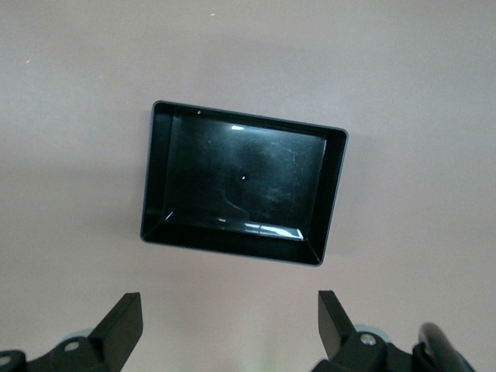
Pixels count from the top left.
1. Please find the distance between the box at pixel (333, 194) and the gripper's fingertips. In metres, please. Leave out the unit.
0.396
